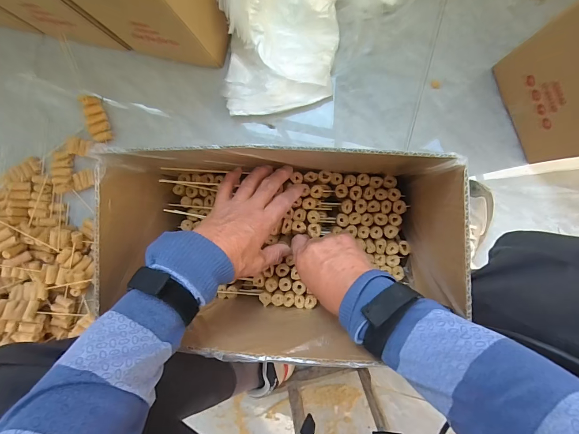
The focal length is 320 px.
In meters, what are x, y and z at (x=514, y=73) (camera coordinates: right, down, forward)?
(0.367, -0.235, 0.521)

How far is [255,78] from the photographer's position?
60.2 cm

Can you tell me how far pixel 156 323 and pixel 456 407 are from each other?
0.792 ft

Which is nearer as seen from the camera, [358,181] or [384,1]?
[358,181]

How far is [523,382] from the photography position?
0.673 ft

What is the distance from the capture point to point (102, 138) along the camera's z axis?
0.677 metres

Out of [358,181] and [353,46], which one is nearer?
[358,181]

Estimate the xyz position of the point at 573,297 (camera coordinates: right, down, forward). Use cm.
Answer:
(26.6, 7.6, 29.9)

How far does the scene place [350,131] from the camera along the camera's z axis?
0.641 metres

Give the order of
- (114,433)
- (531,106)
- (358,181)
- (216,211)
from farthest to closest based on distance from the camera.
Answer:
(531,106) → (358,181) → (216,211) → (114,433)

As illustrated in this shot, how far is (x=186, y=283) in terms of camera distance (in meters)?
0.295

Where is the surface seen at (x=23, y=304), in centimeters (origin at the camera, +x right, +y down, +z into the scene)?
(-54.5, 17.8, 65.3)

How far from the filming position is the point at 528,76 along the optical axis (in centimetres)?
49.4

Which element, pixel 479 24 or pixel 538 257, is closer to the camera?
pixel 538 257

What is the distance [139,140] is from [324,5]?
0.440 m

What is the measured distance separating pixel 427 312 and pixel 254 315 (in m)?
0.235

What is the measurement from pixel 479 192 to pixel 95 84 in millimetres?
813

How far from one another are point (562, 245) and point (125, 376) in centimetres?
45.6

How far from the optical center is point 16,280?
68.0 centimetres

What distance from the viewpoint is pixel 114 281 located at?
365 millimetres

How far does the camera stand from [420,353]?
255 mm

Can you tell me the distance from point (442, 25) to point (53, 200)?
2.823ft

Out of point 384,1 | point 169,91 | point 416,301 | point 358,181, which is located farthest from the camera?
point 169,91
